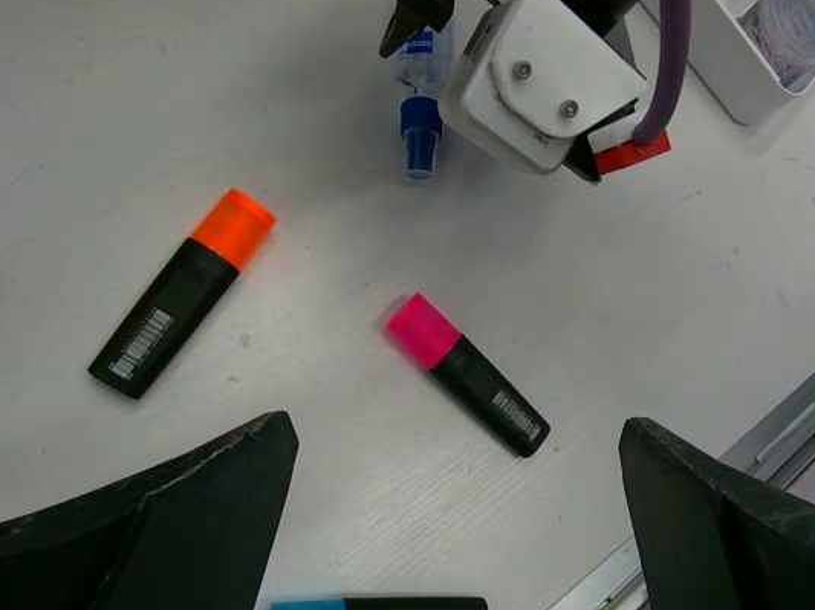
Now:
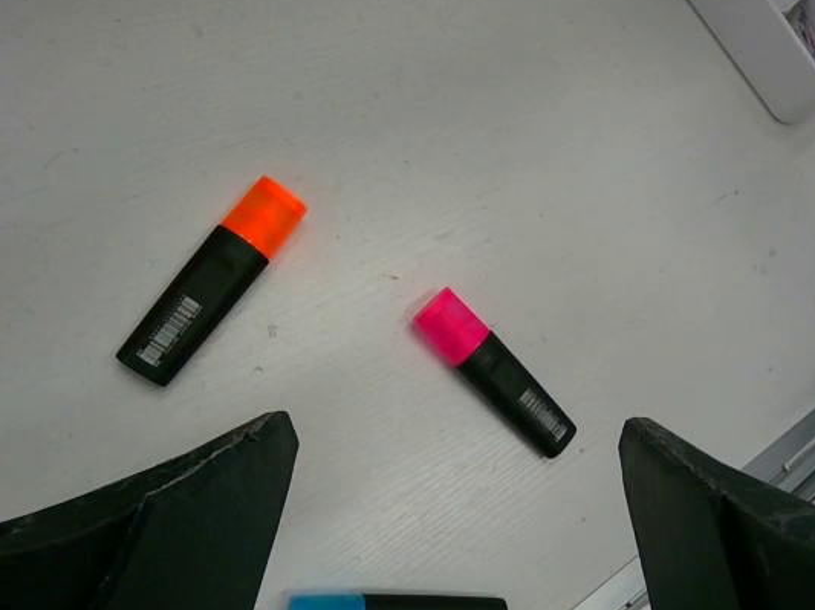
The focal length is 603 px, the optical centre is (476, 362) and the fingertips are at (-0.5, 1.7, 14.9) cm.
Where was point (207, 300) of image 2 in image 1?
[179, 312]
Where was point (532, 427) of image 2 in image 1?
[506, 427]
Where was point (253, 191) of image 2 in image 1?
[221, 204]
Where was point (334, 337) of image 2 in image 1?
[306, 345]
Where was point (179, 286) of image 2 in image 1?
[150, 299]
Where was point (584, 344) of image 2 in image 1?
[555, 345]
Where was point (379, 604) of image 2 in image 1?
[360, 608]
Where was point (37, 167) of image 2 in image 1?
[3, 185]
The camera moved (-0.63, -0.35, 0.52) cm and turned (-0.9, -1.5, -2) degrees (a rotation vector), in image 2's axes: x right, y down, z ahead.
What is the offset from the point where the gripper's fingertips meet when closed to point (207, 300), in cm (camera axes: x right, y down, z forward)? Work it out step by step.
In image 1: (179, 312)
Lens distortion: small
Corrected for the turn = (179, 312) rotated by (0.9, 1.5, 2) degrees = (200, 293)
Parallax in x = 200 − 207 = -7 px, too small to triangulate
Estimated depth ≈ 26.1 cm
Right of the camera = (x − centre x) × depth / focal length = (207 − 476) × 26.1 / 603 = -11.6 cm
Down from the camera = (y − centre y) × depth / focal length = (300 − 362) × 26.1 / 603 = -2.7 cm
From the fingertips = (right, down, depth) − fingertips = (-11.6, -2.7, 26.1) − (-0.5, 1.7, 14.9) = (-11.1, -4.4, 11.2) cm
Between the fingers? no
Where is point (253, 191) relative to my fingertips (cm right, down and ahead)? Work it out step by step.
In image 1: (221, 204)
Lens distortion: small
Corrected for the turn = (221, 204) rotated by (0.9, 1.5, 2) degrees = (244, 187)
Parallax in x = 244 − 253 = -9 px, too small to triangulate
Estimated depth ≈ 27.4 cm
Right of the camera = (x − centre x) × depth / focal length = (253 − 476) × 27.4 / 603 = -10.1 cm
Down from the camera = (y − centre y) × depth / focal length = (191 − 362) × 27.4 / 603 = -7.8 cm
From the fingertips = (right, down, depth) − fingertips = (-10.1, -7.8, 27.4) − (-0.5, 1.7, 14.9) = (-9.6, -9.5, 12.5) cm
Between the fingers? no
